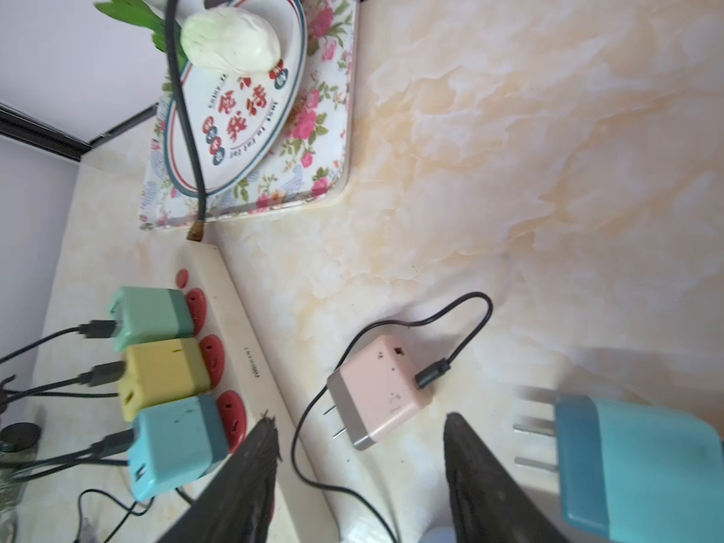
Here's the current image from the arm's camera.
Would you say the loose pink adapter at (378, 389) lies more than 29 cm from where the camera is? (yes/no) No.
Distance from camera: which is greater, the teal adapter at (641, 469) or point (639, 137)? Point (639, 137).
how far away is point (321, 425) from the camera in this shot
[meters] 0.206 m.
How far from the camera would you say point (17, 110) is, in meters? 0.510 m.
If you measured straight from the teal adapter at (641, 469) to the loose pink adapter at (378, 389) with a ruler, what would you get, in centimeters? 10.5 cm.
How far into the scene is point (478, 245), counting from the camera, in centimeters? 17.2 cm.
